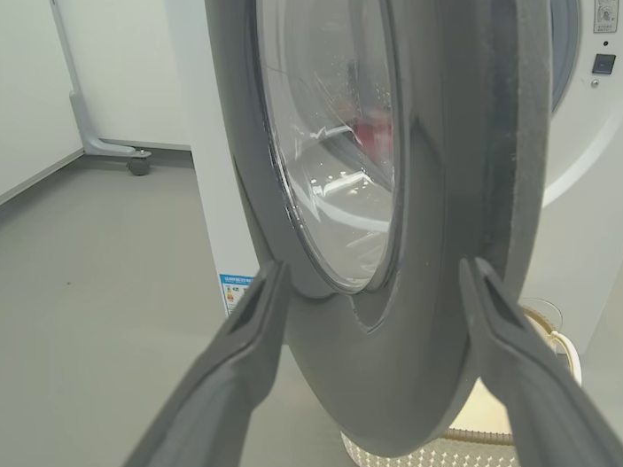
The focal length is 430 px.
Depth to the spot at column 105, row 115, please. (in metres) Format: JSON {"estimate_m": 1.203}
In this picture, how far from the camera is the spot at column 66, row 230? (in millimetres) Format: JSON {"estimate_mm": 980}
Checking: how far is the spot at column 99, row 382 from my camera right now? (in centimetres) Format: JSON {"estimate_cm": 63.5}
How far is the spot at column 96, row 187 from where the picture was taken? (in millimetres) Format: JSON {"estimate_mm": 1168}
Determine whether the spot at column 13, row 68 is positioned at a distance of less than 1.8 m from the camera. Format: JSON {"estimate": true}
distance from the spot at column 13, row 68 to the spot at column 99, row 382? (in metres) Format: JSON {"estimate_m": 0.761}
